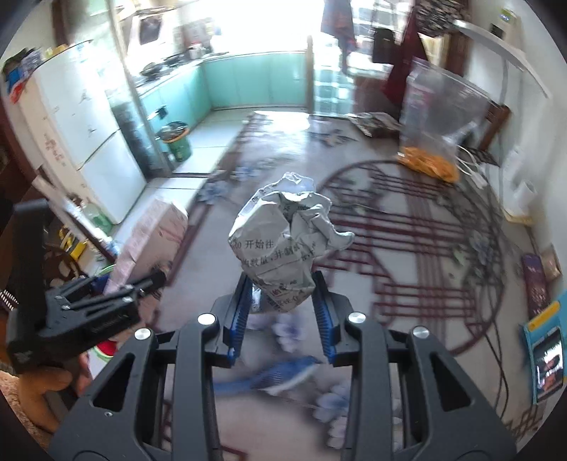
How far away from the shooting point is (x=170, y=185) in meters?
1.65

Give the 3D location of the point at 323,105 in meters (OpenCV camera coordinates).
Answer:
(0.228, -0.640, 1.059)

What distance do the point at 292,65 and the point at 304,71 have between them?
0.14 m

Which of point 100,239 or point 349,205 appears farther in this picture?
point 100,239

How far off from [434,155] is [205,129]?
2.40 metres

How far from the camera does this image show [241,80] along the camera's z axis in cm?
219.6

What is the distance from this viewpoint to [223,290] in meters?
0.30

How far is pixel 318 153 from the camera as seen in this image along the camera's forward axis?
0.49 meters

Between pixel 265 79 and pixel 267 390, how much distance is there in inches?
106.82

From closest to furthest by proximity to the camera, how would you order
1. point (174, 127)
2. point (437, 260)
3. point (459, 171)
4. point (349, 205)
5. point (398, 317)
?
1. point (398, 317)
2. point (437, 260)
3. point (349, 205)
4. point (459, 171)
5. point (174, 127)

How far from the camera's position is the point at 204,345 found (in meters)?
0.07

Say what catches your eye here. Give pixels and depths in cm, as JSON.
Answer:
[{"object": "patterned floor", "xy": [390, 248], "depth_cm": 31.9}]

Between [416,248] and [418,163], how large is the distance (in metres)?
0.22

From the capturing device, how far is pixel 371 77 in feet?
2.73

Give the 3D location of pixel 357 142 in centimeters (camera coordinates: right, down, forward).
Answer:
(19.4, -20.6, 51.3)

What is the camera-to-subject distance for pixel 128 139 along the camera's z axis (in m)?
1.45

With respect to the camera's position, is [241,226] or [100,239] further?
[100,239]

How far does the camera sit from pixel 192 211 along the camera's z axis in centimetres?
40.0
